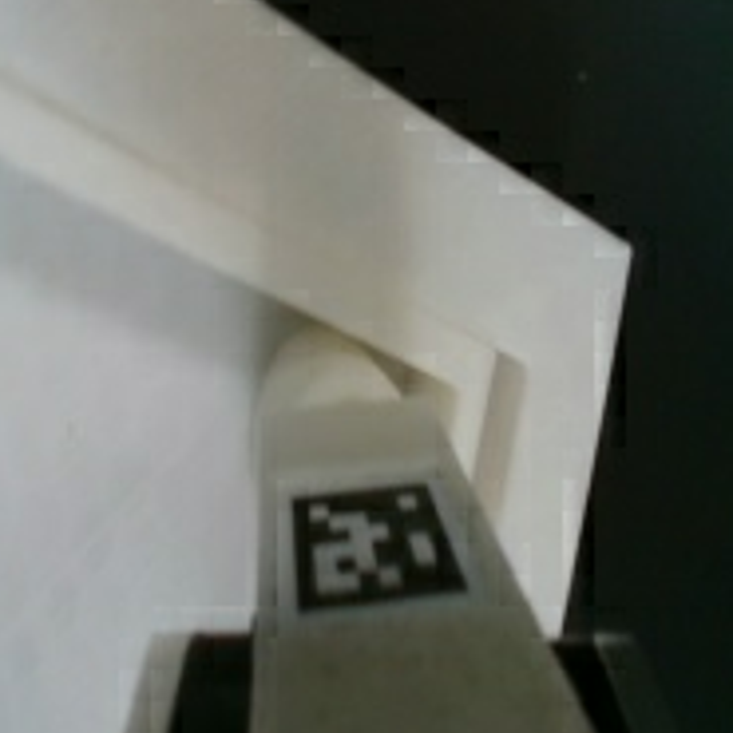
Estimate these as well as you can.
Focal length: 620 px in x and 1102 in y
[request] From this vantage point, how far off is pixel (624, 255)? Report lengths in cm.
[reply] 13.6cm
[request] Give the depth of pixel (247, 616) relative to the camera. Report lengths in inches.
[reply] 5.8in
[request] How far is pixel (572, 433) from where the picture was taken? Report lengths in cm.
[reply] 13.8cm
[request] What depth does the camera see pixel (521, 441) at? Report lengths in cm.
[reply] 13.4cm
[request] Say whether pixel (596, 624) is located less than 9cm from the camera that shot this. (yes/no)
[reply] no
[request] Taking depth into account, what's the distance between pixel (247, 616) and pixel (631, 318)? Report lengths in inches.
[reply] 4.3in
